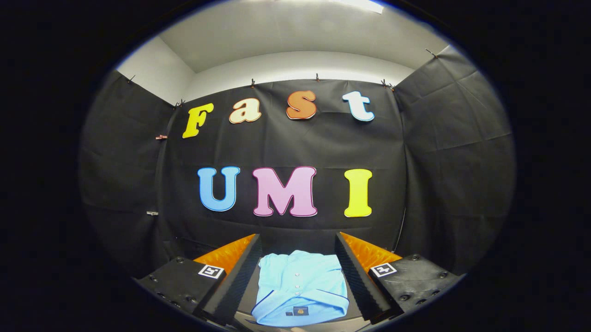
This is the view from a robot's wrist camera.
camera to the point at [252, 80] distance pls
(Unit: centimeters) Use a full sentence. The estimated depth of the point at [252, 80] from the camera is 98.3cm.
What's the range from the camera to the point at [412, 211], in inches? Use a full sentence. The camera sees the point at [412, 211] at a depth of 24.9in.
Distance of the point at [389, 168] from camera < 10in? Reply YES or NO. NO.
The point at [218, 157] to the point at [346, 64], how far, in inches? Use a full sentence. The distance from the point at [218, 157] to the point at [346, 64] is 60.9in.
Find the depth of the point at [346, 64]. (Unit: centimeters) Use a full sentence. Looking through the camera, the point at [346, 64] is about 110.2cm away.
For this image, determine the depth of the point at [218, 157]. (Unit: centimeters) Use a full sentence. From where the picture was taken, the point at [218, 157] is about 85.1cm away.
